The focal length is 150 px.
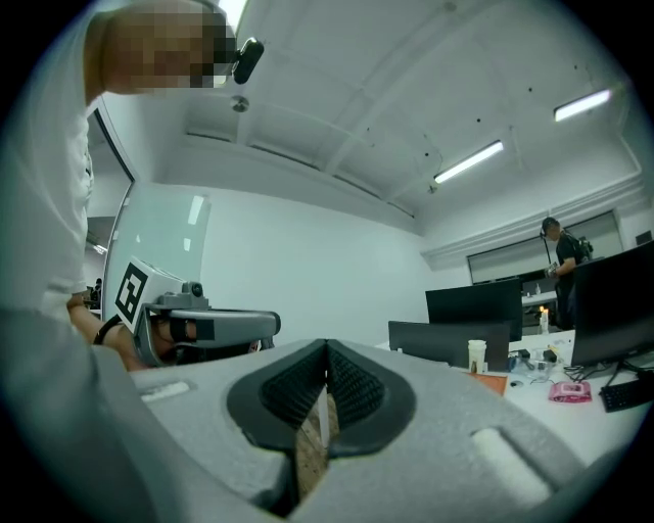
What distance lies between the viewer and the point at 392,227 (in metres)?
3.110

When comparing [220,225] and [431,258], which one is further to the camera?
[431,258]

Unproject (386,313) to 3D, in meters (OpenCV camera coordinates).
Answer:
(0.927, 0.838, 2.330)

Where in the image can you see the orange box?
(491, 383)

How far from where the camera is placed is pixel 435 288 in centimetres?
338.6

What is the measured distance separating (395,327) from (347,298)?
3.276 ft

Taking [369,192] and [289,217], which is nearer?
[289,217]

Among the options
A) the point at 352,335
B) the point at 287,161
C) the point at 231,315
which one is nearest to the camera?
the point at 231,315

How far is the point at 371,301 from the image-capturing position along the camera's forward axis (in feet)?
7.314

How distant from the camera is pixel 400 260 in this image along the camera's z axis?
285.8 cm

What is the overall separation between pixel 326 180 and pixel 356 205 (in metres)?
0.714

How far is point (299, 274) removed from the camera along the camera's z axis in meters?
1.807

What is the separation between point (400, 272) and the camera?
2.758 m

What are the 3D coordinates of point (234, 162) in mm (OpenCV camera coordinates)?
(-1363, -1416, 1800)

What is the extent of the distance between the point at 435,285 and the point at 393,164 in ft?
9.800

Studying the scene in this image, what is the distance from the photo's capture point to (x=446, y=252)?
3171 millimetres

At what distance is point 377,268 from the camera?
247.8 centimetres

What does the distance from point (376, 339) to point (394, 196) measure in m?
2.868
